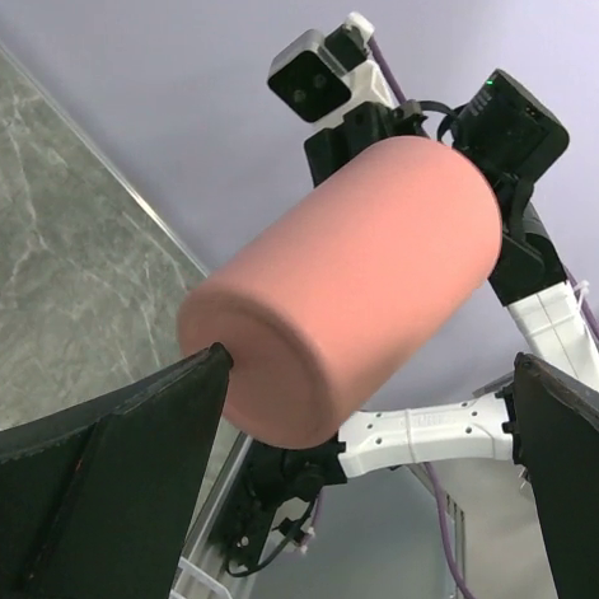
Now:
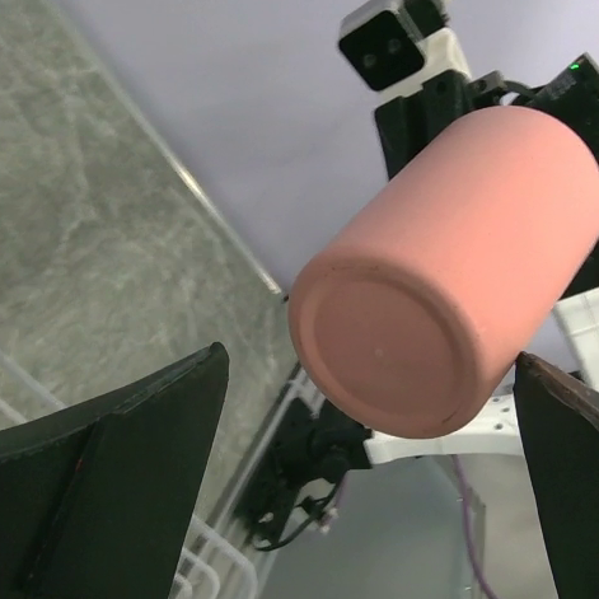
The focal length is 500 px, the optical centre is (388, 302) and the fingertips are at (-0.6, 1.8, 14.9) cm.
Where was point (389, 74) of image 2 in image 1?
[320, 106]
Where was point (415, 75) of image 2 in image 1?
[343, 106]
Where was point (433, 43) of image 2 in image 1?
[359, 75]
